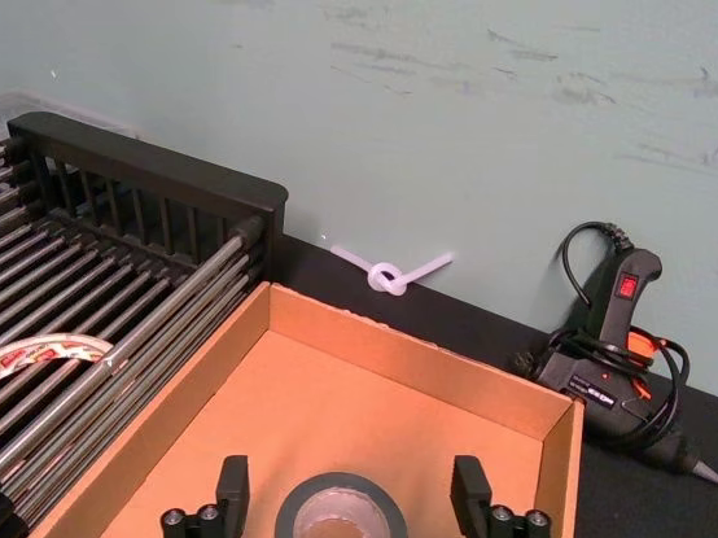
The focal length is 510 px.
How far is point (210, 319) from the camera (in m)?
0.288
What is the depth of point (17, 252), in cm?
36.6
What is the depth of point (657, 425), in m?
0.277
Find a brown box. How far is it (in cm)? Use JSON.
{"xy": [302, 385], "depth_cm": 31.4}
